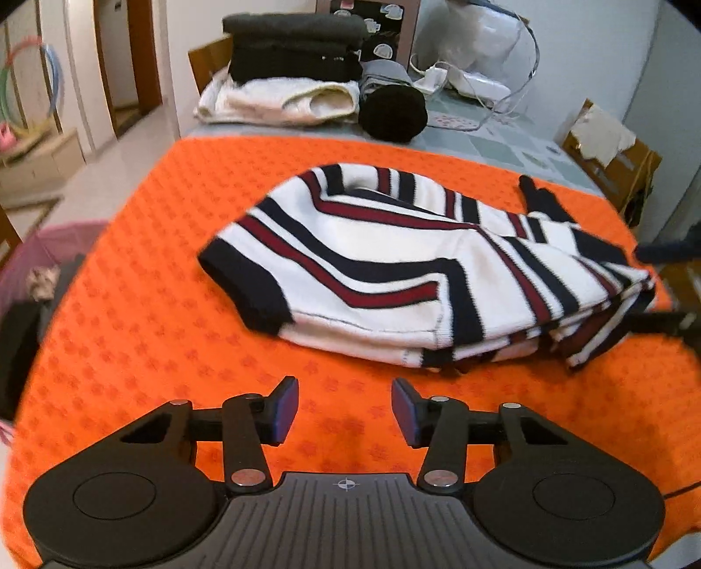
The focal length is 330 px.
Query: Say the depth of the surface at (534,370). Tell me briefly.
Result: Its depth is about 240 millimeters.
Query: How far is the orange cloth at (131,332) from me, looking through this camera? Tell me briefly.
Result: 225 millimeters from the camera.
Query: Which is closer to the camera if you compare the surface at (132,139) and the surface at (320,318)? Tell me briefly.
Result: The surface at (320,318) is the nearer one.
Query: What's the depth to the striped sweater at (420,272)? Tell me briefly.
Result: It's about 231 millimeters away.
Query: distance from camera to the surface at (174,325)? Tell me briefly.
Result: It's roughly 234 millimeters from the lens.
